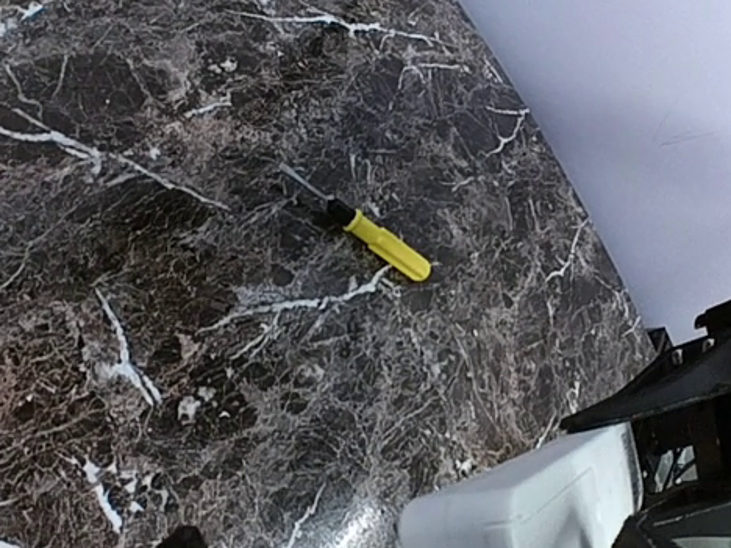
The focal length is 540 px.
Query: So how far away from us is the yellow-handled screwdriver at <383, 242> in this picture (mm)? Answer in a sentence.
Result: The camera is separated from the yellow-handled screwdriver at <383, 242> by 406 mm.
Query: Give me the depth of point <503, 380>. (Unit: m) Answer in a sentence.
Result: The estimated depth of point <503, 380> from the camera is 0.464 m.
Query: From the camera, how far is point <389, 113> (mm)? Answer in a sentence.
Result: Measured from the camera, point <389, 113> is 492 mm away.
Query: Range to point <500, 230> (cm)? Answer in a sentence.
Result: The camera sees point <500, 230> at a depth of 54.3 cm.
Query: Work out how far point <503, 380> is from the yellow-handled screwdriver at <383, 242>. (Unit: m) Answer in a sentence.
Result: The real-world distance between point <503, 380> and the yellow-handled screwdriver at <383, 242> is approximately 0.172 m.
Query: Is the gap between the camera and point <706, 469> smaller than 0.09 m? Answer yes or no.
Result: no
